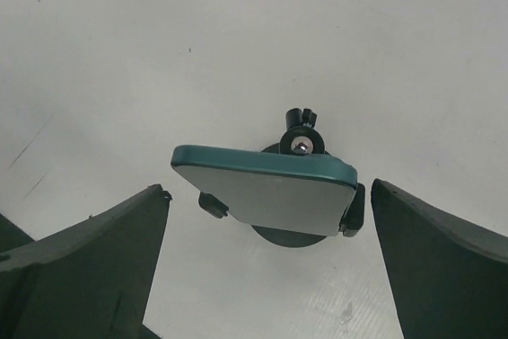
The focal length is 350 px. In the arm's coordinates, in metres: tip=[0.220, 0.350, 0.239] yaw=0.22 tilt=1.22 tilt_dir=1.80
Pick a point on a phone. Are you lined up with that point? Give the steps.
Phone: pixel (300, 193)
Where the gripper would land if lowered vertically: (268, 190)
Error right in the picture ≈ 0.013 m
Error up in the picture ≈ 0.000 m
Picture right, in the arm's axes = (cos(yaw), sin(yaw)) = (cos(0.22), sin(0.22)) = (0.976, 0.218)
Picture up, in the arm's axes = (-sin(yaw), cos(yaw)) = (-0.218, 0.976)
Move = error right × picture right + error up × picture up = 0.013 × (0.976, 0.218) + 0.000 × (-0.218, 0.976) = (0.013, 0.003) m
Target = tip + move = (0.220, 0.350) + (0.013, 0.003) = (0.233, 0.353) m
Distance to move = √(0.013² + 0.003²) = 0.013 m
Lined up (within 0.02 m)? 0.013 < 0.02, so yes
